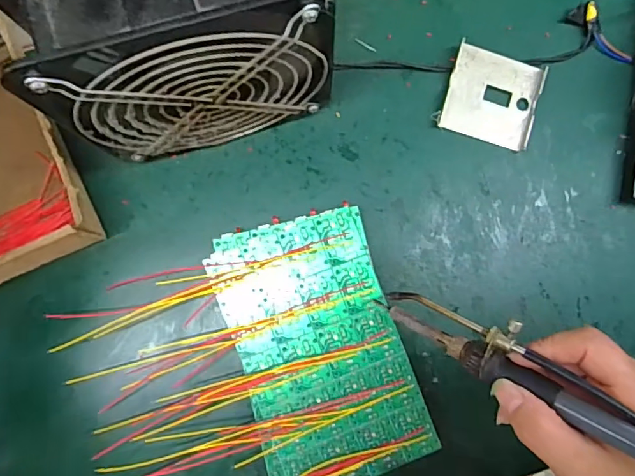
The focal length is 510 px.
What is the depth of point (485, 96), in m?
0.37
